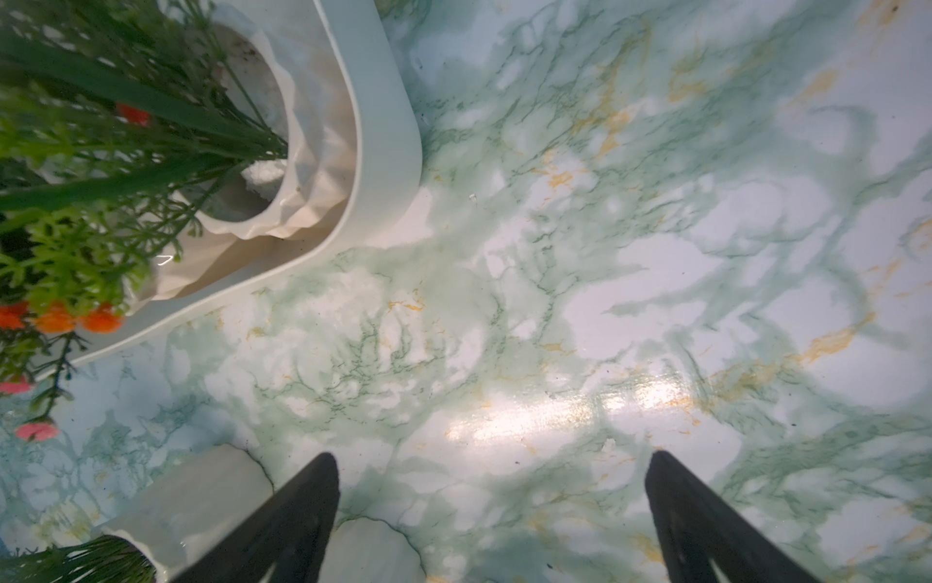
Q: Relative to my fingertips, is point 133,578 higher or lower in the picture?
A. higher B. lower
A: B
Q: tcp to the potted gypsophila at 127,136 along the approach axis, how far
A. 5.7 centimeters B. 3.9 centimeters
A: B
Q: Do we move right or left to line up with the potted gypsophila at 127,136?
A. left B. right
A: A
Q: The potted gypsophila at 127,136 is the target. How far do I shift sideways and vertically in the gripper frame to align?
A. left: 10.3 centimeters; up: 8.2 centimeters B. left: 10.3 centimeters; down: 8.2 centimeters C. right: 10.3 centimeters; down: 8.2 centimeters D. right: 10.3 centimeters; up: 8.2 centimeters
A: A
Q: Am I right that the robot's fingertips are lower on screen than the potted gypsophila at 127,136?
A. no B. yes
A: B
